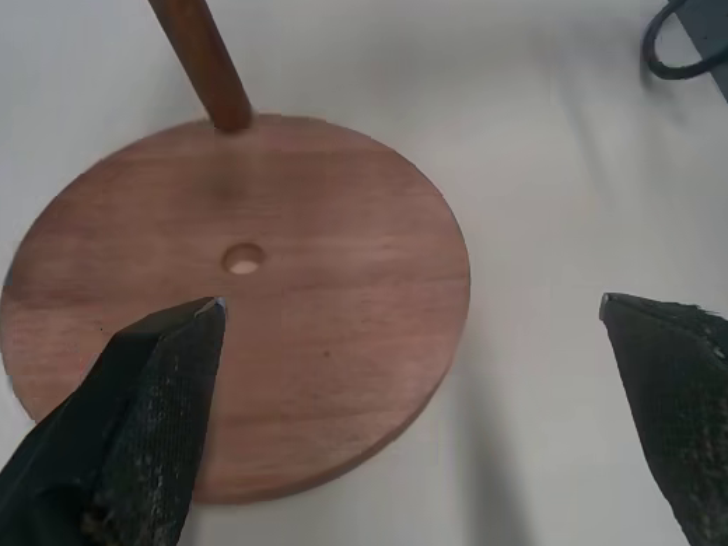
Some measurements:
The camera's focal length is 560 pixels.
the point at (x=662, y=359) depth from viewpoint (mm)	82
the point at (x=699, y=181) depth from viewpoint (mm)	221
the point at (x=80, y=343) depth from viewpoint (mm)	161
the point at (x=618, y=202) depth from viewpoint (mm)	213
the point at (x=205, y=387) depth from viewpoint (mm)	91
